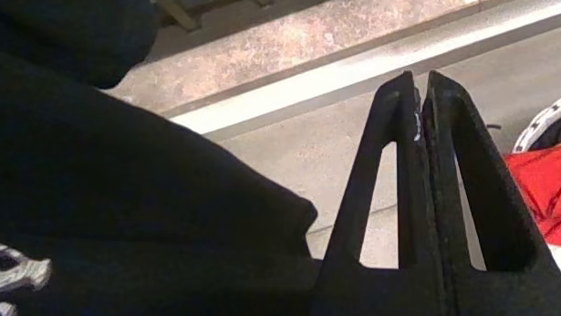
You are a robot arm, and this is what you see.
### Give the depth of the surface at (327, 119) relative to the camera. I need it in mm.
around 1255 mm

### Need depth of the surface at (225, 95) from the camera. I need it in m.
around 1.05 m

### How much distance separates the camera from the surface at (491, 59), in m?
around 1.18 m

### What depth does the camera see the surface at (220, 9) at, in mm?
around 997 mm

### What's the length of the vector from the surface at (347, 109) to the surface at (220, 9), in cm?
around 38 cm

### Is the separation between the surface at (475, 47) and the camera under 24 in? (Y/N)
N

